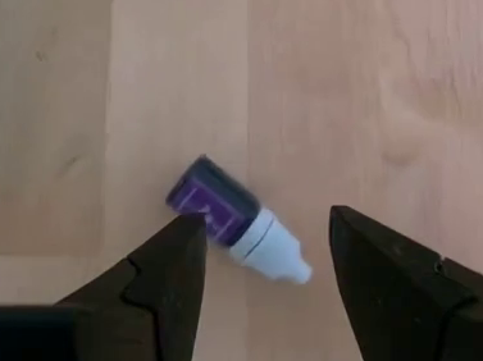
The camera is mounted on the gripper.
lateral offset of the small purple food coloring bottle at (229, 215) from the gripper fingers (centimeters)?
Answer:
left by 1.1
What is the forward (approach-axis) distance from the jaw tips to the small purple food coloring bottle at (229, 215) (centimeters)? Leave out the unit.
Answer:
1.3
